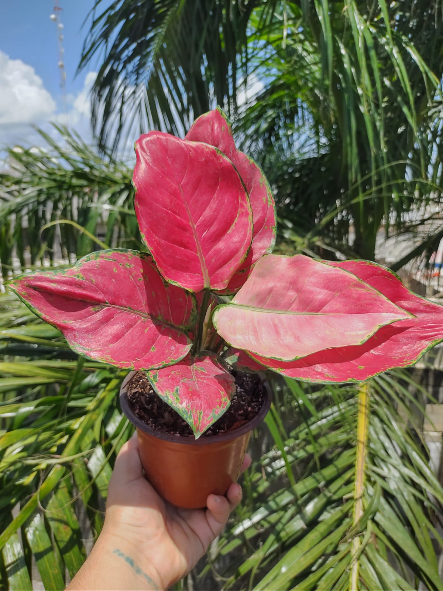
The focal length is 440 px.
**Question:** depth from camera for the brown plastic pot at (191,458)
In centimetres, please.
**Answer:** 42.9 cm

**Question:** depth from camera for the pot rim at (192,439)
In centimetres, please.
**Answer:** 39.9 cm

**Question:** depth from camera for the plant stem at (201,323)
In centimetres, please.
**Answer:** 39.1 cm

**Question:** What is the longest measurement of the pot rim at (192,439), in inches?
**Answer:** 5.0 in

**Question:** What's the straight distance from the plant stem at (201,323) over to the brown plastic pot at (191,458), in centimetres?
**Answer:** 14.0 cm

